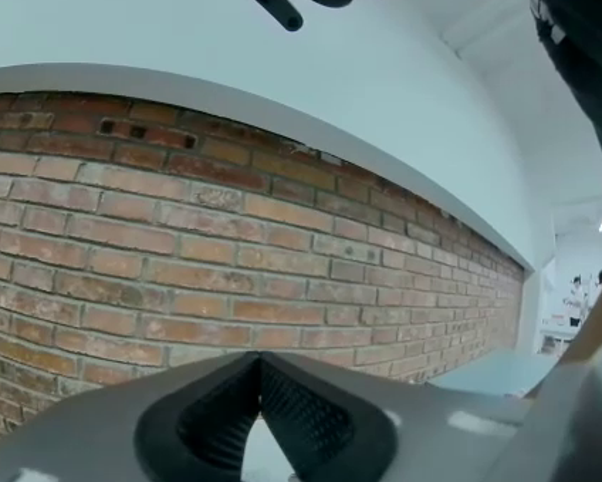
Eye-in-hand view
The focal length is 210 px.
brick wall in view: 1.
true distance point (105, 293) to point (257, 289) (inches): 12
